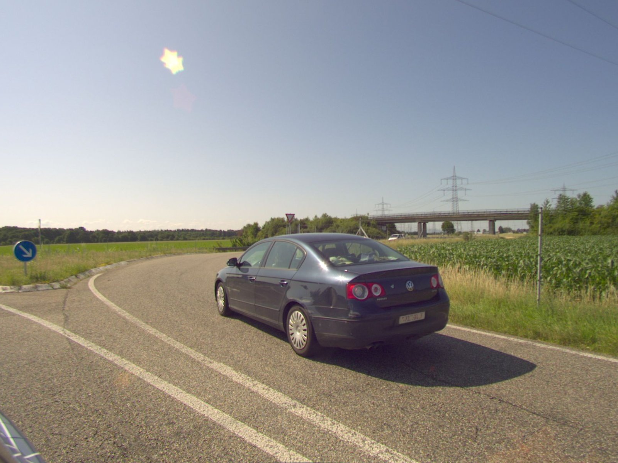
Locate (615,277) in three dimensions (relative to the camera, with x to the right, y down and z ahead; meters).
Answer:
(7.69, 1.12, 9.73)

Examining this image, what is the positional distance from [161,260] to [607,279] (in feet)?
69.4

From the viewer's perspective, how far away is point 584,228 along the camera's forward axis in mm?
78788

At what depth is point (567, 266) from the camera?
11.7m

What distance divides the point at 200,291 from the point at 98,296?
2.36 m

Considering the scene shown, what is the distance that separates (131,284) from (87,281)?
75.8 inches

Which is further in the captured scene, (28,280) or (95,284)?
(95,284)

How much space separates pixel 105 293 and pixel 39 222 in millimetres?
18799

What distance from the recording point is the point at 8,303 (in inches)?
326

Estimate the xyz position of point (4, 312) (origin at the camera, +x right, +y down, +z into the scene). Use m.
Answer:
(-5.82, 1.50, 7.32)

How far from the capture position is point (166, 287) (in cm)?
1056

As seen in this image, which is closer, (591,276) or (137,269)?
(591,276)

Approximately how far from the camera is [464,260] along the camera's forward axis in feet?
14.5

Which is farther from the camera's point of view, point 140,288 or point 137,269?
point 137,269

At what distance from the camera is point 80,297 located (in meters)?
9.10

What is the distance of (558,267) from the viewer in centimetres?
1150

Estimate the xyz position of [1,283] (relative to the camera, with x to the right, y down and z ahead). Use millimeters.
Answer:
(-8195, 1345, 10197)

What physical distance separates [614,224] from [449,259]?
94.4 m

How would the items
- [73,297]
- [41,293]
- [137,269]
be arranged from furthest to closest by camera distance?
[137,269] → [41,293] → [73,297]

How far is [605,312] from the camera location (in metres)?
6.67

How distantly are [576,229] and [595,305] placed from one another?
89.0m

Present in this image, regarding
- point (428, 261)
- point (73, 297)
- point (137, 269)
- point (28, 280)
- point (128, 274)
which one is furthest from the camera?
point (137, 269)

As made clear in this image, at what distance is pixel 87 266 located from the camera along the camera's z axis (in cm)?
1441
